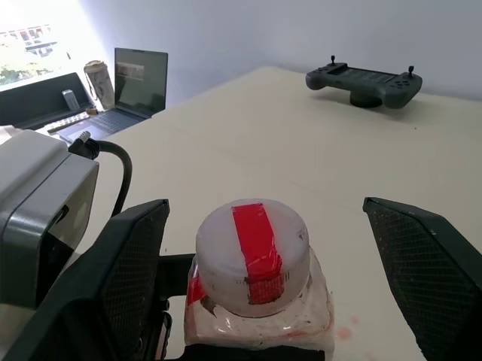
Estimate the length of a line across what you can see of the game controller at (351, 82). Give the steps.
Actual size: about 21.3 cm
Opposite edges: (306, 76), (418, 91)
Size in the image = sqrt((418 - 306)^2 + (91 - 76)^2) = 113 px
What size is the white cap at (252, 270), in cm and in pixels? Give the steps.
Actual size: about 3.7 cm
Opposite edges: (252, 199), (252, 317)
Size in the image = 317 - 199 = 118 px
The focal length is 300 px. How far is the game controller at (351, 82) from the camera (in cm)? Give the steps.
Depth = focal length * actual size / size in the image = 300 * 21.3 / 113 = 56.5 cm
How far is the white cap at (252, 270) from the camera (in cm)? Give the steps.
Depth = focal length * actual size / size in the image = 300 * 3.7 / 118 = 9.4 cm
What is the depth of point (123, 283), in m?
0.066
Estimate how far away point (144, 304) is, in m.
0.077
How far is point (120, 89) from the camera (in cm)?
112.6
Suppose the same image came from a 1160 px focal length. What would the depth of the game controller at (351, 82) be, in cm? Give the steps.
Depth = focal length * actual size / size in the image = 1160 * 21.3 / 113 = 218.7 cm
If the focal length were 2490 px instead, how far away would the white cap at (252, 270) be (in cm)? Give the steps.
Depth = focal length * actual size / size in the image = 2490 * 3.7 / 118 = 78.1 cm
